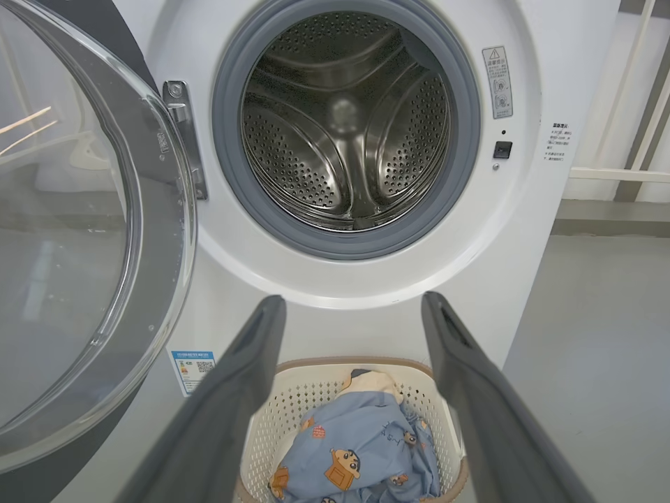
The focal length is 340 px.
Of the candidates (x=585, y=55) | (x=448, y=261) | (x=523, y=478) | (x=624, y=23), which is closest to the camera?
(x=523, y=478)

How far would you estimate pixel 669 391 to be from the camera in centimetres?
60.2

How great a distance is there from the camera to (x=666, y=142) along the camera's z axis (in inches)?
45.36

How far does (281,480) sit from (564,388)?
535mm

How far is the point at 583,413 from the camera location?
0.57 m

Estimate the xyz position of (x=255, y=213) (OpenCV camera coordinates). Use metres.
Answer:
(-0.101, -0.048, 0.454)

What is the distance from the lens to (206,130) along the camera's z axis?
15.76 inches

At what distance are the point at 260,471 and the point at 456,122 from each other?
1.688 ft

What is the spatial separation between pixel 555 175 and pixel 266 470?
55.0 cm

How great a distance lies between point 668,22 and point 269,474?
5.445 feet

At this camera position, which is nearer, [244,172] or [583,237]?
[244,172]

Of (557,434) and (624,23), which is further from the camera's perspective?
(624,23)

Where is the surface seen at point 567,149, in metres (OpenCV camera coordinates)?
(0.286, -0.126, 0.396)

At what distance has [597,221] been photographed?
1.17 meters

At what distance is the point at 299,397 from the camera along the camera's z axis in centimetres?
54.7

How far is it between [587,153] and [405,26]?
123.1 centimetres

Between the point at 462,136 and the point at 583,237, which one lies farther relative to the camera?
the point at 583,237

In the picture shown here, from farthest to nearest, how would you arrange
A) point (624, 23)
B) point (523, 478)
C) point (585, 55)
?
point (624, 23) → point (585, 55) → point (523, 478)

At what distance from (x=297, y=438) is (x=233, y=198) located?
34.2 centimetres

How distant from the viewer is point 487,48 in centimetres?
36.1

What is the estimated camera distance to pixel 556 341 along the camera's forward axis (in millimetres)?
731

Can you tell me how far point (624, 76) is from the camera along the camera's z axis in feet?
3.44

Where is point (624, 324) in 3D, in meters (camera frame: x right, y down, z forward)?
(0.705, 0.180, 0.773)
